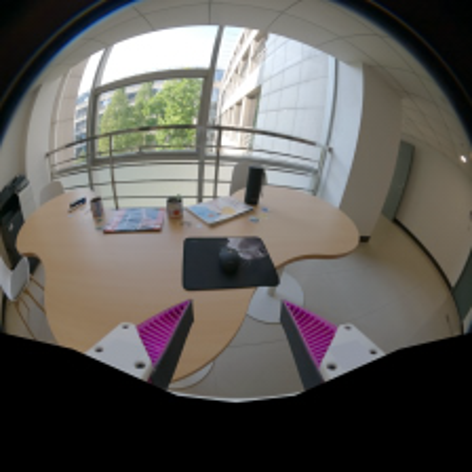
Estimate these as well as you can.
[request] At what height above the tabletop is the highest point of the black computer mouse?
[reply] 1.6 inches
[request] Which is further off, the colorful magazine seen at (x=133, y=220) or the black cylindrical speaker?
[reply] the black cylindrical speaker
